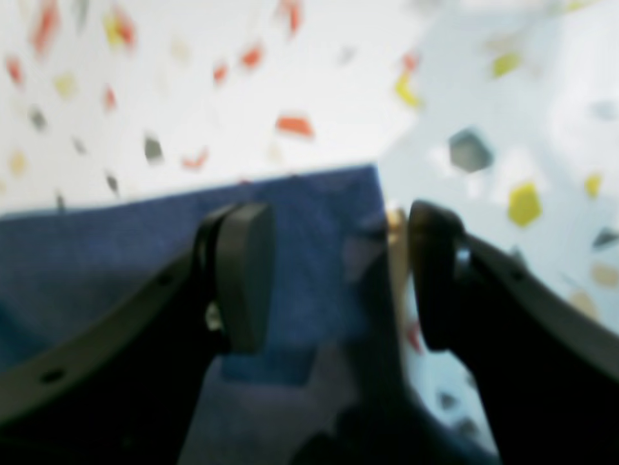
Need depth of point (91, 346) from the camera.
6.3 cm.

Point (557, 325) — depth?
5.8 cm.

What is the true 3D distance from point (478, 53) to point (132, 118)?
12.2 cm.

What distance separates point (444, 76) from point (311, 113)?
4.5 cm.

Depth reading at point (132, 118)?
13.6 cm.

